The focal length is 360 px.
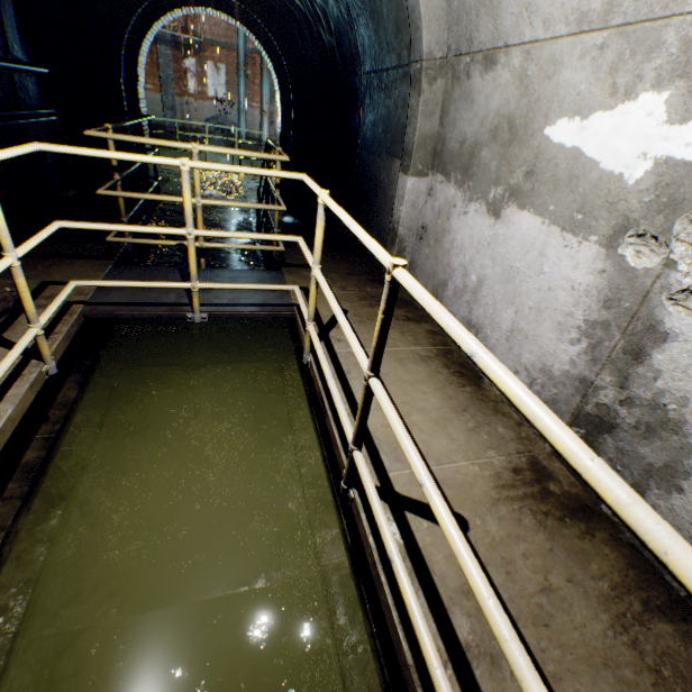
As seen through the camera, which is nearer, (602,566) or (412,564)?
(412,564)

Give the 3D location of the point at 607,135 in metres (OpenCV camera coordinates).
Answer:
(1.39, -1.12, 1.91)

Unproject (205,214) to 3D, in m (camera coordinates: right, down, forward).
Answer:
(-3.74, -3.50, 9.50)

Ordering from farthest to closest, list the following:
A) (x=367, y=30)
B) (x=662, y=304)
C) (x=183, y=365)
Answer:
(x=367, y=30)
(x=183, y=365)
(x=662, y=304)

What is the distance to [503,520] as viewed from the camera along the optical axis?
1.91 m

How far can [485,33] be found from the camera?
2626 mm

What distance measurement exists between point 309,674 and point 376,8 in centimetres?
605

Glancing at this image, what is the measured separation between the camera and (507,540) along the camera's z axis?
1812 millimetres

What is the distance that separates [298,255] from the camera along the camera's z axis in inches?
193

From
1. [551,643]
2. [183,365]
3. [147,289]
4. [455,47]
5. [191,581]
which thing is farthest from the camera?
[183,365]

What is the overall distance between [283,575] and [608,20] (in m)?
3.70

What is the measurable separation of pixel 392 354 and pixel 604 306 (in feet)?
5.13

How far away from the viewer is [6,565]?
84.8 inches

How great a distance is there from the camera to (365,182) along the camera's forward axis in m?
5.44

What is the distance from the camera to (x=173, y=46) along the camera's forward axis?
18.4 m

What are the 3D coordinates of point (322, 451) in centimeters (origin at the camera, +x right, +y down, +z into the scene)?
(-20, 89, 306)

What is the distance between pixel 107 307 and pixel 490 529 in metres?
3.36

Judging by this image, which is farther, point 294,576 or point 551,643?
point 294,576

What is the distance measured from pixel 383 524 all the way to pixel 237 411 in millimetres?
2501

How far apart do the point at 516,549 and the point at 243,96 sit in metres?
24.6

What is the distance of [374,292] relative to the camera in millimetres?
4208

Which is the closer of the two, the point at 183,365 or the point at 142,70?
the point at 183,365

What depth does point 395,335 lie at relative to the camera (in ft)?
11.2
